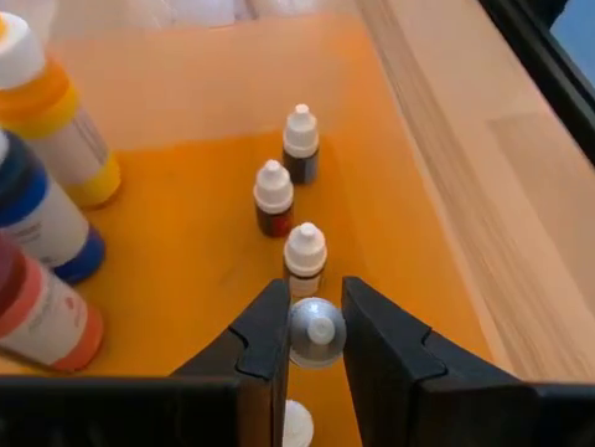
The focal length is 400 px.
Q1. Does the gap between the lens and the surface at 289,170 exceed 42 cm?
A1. no

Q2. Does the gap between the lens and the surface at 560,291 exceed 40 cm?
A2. no

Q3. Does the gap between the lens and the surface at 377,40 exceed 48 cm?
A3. no

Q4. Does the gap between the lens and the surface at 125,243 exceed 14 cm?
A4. yes

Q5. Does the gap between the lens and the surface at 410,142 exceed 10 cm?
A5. yes

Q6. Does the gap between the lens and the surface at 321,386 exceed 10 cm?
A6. yes

